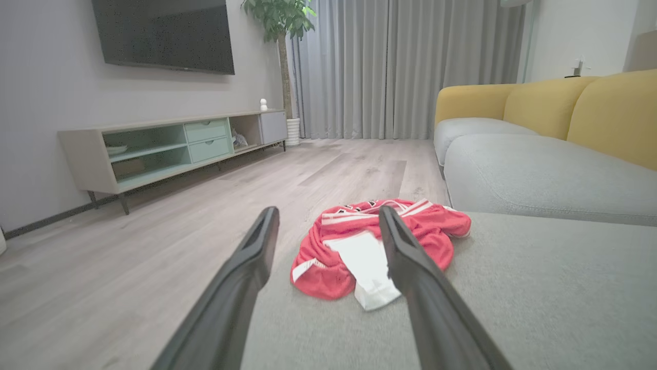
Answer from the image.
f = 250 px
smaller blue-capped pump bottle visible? No
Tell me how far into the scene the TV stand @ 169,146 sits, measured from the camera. 1.73 m
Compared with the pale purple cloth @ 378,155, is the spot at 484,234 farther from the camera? No pale purple cloth in view
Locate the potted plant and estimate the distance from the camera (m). 279,21, 2.89 m
